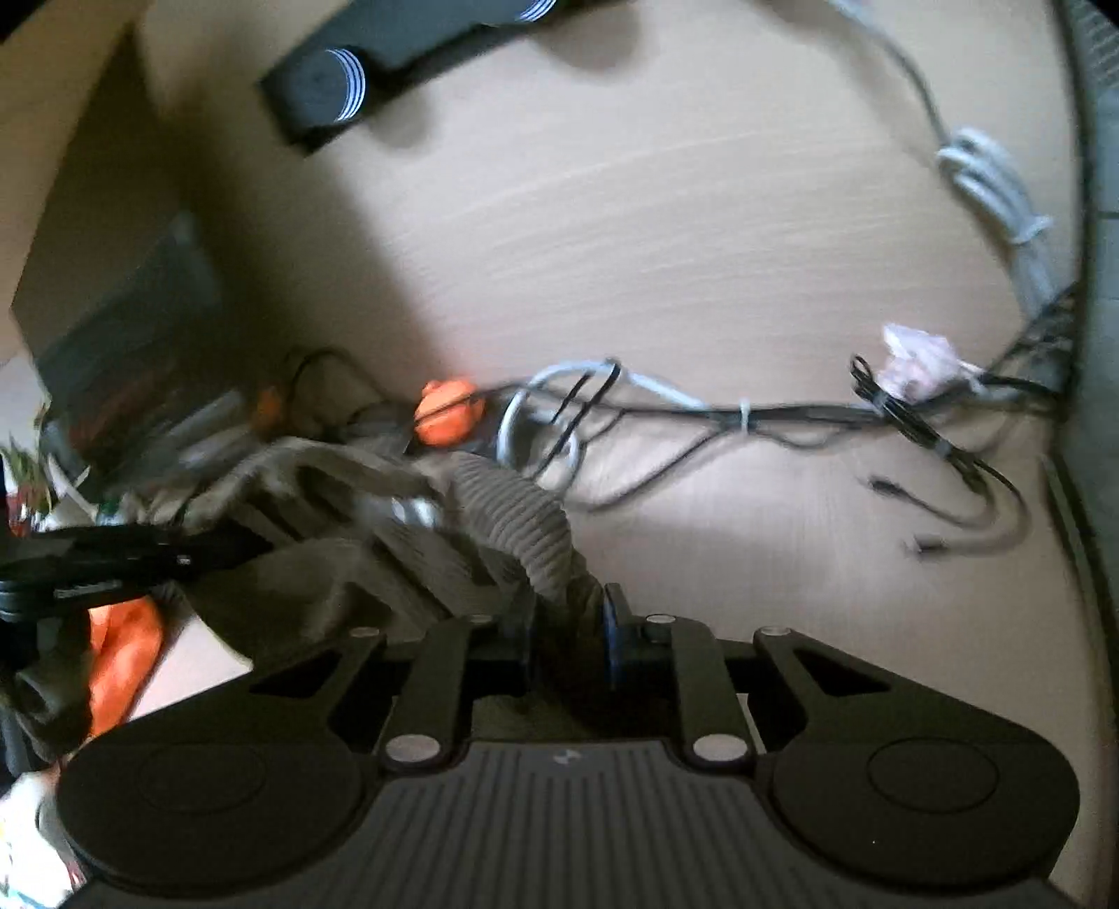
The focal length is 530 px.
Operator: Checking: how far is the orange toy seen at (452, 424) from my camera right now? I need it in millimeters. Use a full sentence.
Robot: In this image, the depth of the orange toy seen at (452, 424) is roughly 407mm.
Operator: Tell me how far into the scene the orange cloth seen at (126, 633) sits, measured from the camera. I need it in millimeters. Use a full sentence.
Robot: Along the camera's viewing axis, the orange cloth seen at (126, 633) is 374mm out.
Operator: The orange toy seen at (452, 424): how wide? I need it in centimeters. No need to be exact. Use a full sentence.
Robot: The physical width of the orange toy seen at (452, 424) comes out to 5cm.
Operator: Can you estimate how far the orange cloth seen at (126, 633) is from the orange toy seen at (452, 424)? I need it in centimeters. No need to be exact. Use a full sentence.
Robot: From the orange toy seen at (452, 424) to the orange cloth seen at (126, 633) it is 41cm.
